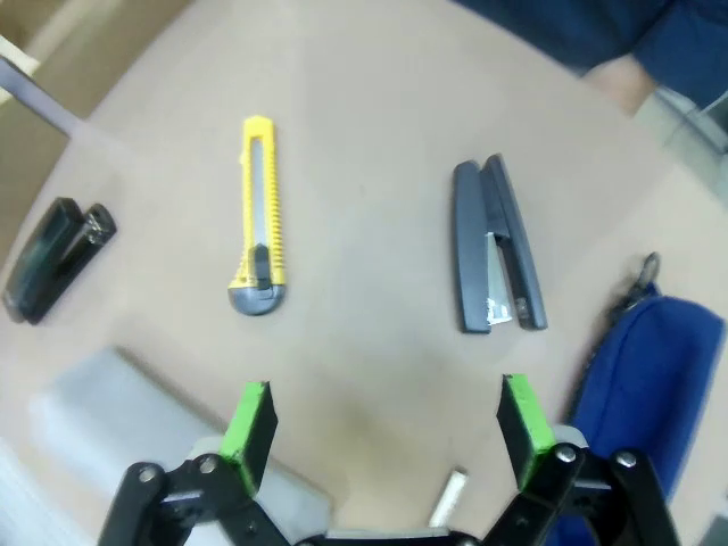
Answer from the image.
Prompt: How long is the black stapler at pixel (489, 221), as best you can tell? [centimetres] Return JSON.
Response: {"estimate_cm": 10.6}

